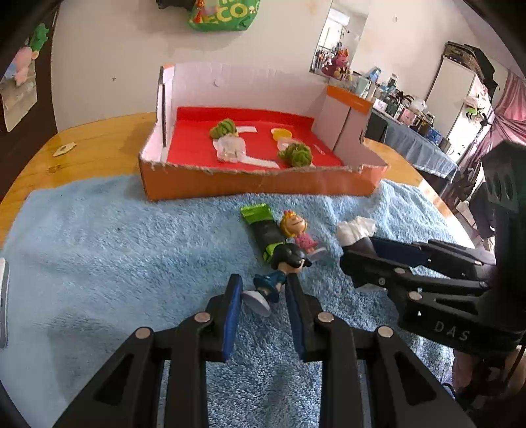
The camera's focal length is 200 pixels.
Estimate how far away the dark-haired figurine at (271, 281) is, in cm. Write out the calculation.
Physical size ~ 4.8 cm
Edges: (250, 307), (300, 248)
Size in the image = sqrt((300 - 250)**2 + (307 - 248)**2) = 77 px
Distance = focal length * physical size / size in the image = 200 * 4.8 / 77 = 12.5 cm
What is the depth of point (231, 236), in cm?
16.1
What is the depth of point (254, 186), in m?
0.174
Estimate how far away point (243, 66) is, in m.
0.245
